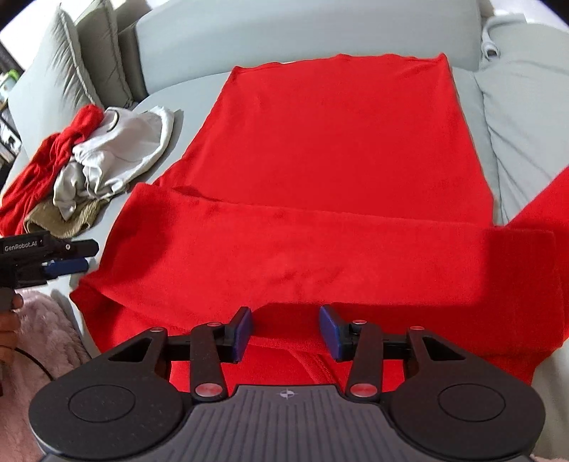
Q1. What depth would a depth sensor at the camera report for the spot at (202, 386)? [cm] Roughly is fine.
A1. 6 cm

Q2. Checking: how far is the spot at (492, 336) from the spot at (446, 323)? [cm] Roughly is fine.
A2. 3 cm

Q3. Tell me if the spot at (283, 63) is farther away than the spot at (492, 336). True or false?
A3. True

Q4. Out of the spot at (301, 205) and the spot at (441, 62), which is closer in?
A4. The spot at (301, 205)

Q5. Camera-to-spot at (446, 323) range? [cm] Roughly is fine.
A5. 13 cm

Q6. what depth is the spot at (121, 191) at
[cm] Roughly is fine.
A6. 33 cm

